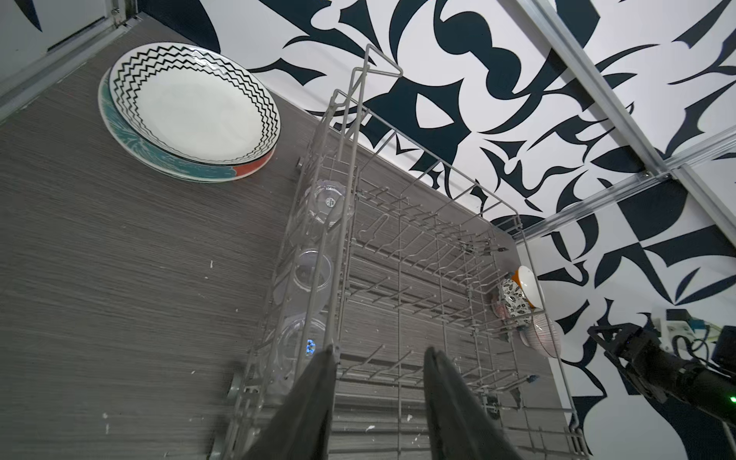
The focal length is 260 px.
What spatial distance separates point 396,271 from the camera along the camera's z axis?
1.733ft

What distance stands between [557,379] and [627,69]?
2.369 feet

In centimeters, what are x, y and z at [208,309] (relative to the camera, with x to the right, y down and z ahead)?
(-20.7, 10.2, 32.0)

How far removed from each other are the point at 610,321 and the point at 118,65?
1115 mm

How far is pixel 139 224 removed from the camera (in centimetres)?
31.7

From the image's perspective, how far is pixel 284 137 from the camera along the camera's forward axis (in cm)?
51.3

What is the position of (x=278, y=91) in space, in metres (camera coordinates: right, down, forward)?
(-0.212, -0.269, 0.568)

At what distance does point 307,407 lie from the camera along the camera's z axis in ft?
0.232

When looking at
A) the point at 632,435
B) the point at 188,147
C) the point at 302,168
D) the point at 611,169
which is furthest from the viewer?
the point at 611,169

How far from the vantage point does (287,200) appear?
1.493ft

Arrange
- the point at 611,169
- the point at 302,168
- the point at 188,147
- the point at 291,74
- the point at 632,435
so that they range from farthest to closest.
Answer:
1. the point at 611,169
2. the point at 632,435
3. the point at 291,74
4. the point at 302,168
5. the point at 188,147

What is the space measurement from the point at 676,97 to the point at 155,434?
1041 millimetres

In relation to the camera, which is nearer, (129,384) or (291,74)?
(129,384)

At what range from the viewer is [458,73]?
1.795 feet

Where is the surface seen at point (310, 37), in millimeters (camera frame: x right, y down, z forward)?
(-123, -330, 491)

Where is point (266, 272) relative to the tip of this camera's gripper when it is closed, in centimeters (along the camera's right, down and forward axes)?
(-16.1, 2.0, 28.4)

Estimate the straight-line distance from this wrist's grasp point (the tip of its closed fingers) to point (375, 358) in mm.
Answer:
357

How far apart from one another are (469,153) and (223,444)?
72.1 centimetres

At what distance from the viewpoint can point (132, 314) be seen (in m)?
0.279

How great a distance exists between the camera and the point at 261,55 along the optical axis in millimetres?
513

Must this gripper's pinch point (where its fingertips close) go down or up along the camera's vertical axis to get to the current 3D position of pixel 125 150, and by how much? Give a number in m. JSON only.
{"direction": "up", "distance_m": 0.139}

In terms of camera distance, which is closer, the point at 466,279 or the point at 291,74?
the point at 291,74

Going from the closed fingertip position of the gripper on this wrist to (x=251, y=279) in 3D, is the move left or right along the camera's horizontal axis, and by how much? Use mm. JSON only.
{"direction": "left", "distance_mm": 175}

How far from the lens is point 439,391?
74 mm

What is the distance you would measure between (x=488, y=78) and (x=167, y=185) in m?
0.617

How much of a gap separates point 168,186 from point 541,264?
1.023 meters

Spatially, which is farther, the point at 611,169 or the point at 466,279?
the point at 611,169
